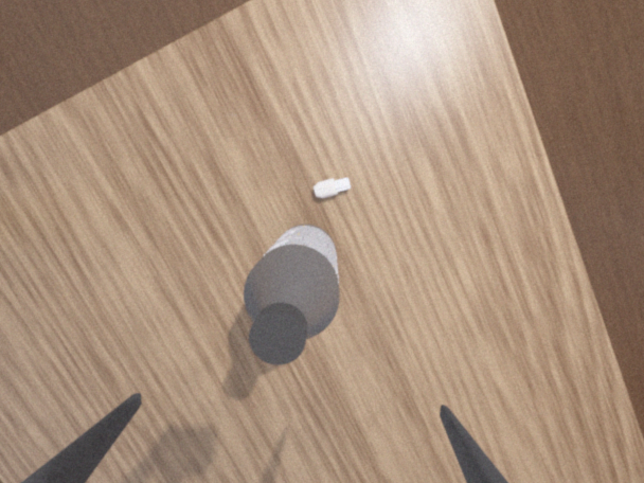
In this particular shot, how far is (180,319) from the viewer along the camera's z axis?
38.4 cm

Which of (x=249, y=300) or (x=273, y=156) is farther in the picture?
(x=273, y=156)

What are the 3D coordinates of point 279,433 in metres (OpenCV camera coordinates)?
(-0.055, 0.248, 0.410)

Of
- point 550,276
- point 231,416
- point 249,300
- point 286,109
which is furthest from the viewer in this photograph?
point 231,416

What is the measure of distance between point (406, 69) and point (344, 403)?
1.297ft

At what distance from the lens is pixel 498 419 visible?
399mm

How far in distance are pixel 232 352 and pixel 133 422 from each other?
0.165 metres

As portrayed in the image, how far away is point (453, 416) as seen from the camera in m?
0.103

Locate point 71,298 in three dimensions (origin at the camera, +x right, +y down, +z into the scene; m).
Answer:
(-0.300, 0.068, 0.383)

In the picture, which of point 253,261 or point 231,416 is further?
point 231,416

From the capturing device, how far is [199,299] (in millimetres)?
379

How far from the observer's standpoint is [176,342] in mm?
390

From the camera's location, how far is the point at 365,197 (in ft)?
1.155

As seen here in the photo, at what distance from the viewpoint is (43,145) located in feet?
1.150

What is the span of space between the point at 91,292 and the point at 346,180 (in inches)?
13.01

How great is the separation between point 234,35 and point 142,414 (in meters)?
0.465

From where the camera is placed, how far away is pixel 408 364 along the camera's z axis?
15.28 inches

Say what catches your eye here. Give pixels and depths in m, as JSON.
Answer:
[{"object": "plug", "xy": [331, 188], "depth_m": 0.337}, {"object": "bottle", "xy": [290, 286], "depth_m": 0.193}]
